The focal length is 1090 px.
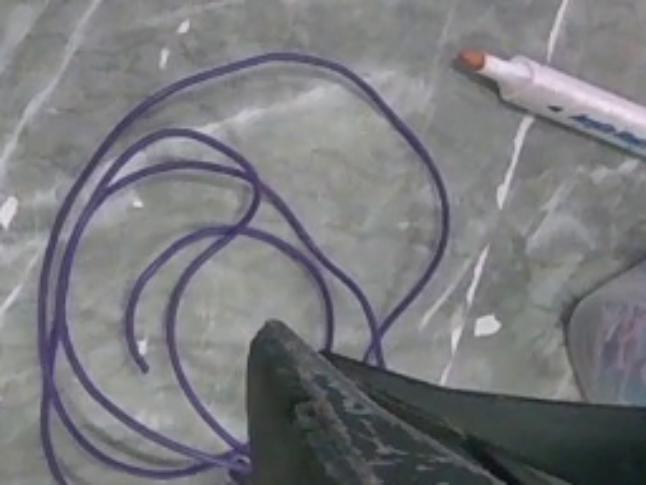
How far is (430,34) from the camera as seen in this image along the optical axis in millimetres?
296

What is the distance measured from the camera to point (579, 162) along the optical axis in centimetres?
33.1

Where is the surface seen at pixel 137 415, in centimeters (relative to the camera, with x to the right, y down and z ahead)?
(-4.7, 4.3, 27.1)

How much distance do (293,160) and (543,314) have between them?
0.319 ft

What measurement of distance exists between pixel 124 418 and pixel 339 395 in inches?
6.56

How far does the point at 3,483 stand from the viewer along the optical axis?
25.5 cm

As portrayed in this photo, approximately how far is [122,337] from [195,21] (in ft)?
0.259

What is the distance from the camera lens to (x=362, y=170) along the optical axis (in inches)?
11.51

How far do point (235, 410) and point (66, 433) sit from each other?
0.151 feet

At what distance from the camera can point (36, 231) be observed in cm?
24.9

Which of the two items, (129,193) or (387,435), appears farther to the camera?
(129,193)

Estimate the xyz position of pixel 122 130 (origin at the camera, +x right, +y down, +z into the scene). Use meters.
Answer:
(-0.048, -0.027, 0.256)

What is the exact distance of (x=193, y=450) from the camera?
0.921 ft

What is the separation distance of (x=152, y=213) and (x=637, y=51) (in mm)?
157

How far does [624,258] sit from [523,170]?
0.049 meters

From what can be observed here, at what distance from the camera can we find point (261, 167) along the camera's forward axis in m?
0.277

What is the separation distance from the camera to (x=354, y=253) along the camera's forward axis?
11.65 inches

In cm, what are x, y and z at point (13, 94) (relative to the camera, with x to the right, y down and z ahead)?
(-7.1, -3.4, 24.0)

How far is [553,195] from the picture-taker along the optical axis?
328 millimetres
